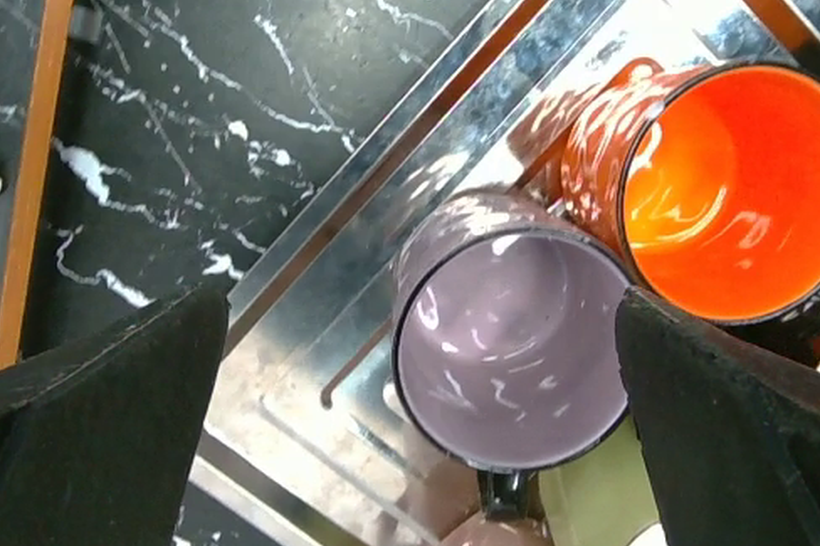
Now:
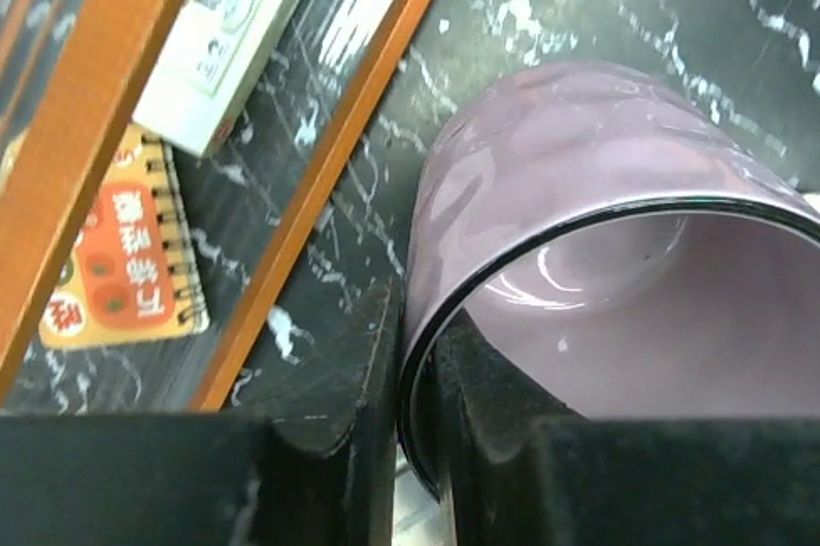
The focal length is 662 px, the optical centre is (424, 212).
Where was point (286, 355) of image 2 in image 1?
[104, 200]
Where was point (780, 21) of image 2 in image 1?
out of view
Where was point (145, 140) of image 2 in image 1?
out of view
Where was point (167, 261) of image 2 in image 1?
out of view
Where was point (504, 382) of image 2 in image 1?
on the gripper
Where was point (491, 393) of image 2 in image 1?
on the gripper
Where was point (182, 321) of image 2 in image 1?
out of view
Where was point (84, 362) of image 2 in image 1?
out of view
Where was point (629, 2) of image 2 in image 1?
out of view
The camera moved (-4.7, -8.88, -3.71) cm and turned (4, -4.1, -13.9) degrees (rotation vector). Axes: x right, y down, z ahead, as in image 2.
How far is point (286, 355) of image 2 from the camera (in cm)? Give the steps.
Same point in image 1: (104, 200)
Lens distortion: small
Without the rotation = (104, 200) rotated by (-4, 4.1, 13.9) degrees = (167, 177)
Shift in y = 177 - 355 = -178 px
Pixels from centre = 177 - 212 = -35 px
Depth = (focal length * move down - pixels from centre * move ahead) / shift = (662 * (-8.88) - (-35) * (-3.71)) / (-178) = (-5878.56 - 129.85) / (-178) = -6008.41 / (-178) = 33.8 cm
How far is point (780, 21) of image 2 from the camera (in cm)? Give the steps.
Same point in image 1: out of view, so can't triangulate
Depth ≈ 30.2 cm
